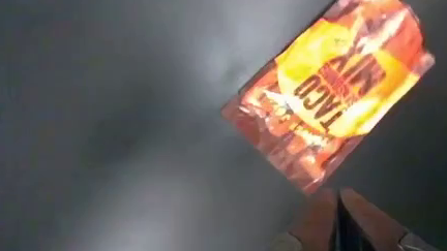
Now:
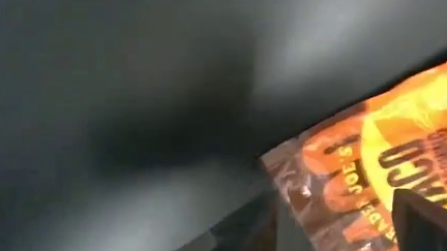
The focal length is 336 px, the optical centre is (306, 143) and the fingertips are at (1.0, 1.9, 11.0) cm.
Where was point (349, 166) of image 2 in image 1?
[276, 104]
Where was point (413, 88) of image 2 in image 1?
[300, 44]
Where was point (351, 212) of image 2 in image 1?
[288, 133]
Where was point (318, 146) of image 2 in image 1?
[254, 95]
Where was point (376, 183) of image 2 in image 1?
[297, 110]
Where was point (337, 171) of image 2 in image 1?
[271, 110]
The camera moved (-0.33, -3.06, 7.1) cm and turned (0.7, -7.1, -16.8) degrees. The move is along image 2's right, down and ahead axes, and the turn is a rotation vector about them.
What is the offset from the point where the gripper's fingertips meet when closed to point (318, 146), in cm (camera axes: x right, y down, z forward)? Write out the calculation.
Same point in image 1: (254, 95)
Lens distortion: small
With the camera's turn undone = (254, 95) rotated by (-0.7, 7.1, 16.8) degrees = (311, 93)
Shift in y = 93 − 146 = -53 px
Pixels from centre = 93 − 143 = -50 px
Depth = (focal length × move down − pixels from centre × move ahead) ÷ shift = (336 × (-3.06) − (-50) × 7.1) ÷ (-53) = (-1028.16 − (-355)) ÷ (-53) = -673.16 ÷ (-53) = 12.7 cm
Right of the camera = (x − centre x) × depth ÷ focal length = (318 − 306) × 12.7 ÷ 336 = 0.5 cm
Down from the camera = (y − centre y) × depth ÷ focal length = (146 − 143) × 12.7 ÷ 336 = 0.1 cm
Offset = (right, down, depth) − fingertips = (0.5, 0.1, 12.7) − (1.0, 1.9, 11.0) = (-0.5, -1.8, 1.7) cm
Is that point where the fingertips would close? no
